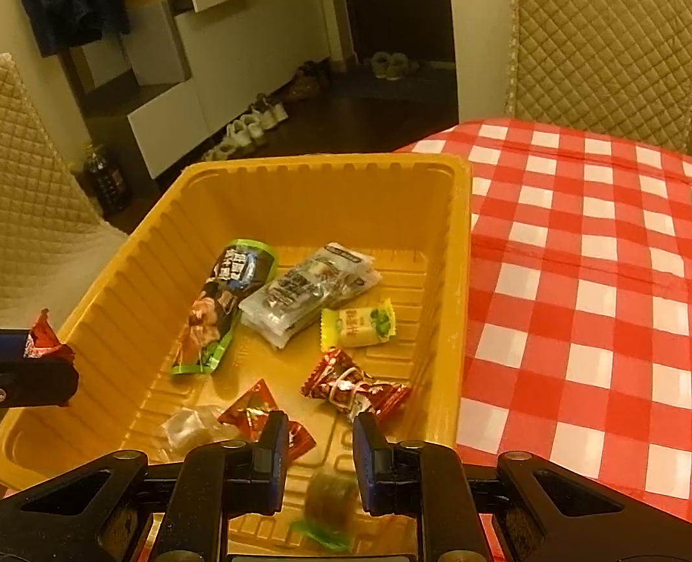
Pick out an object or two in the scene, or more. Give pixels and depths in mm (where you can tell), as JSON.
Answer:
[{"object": "red-checked tablecloth", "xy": [644, 281], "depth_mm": 295}, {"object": "brown-and-green candy", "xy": [326, 507]}]

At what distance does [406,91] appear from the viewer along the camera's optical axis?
2.56 metres

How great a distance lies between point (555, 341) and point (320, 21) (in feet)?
9.80

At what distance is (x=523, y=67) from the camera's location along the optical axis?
36.82 inches

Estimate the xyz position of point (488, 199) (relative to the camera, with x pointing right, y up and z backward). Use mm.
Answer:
(119, 69, -389)

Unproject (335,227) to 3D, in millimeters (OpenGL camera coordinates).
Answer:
(-8, 40, -357)

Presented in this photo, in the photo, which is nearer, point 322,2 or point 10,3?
point 10,3

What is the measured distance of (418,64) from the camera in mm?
2816

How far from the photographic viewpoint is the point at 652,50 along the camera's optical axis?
0.78m

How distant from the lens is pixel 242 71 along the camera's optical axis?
225.3cm

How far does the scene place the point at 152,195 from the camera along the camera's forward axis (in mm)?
2013

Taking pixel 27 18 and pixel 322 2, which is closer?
pixel 27 18

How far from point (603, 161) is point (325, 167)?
0.908 feet

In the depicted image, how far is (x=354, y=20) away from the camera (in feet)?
9.43

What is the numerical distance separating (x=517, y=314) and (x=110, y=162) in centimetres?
207.8

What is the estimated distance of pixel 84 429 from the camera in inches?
9.27

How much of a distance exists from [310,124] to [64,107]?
1215 millimetres

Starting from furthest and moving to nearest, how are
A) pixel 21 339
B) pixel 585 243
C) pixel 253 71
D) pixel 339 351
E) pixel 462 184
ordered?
pixel 253 71, pixel 585 243, pixel 462 184, pixel 339 351, pixel 21 339
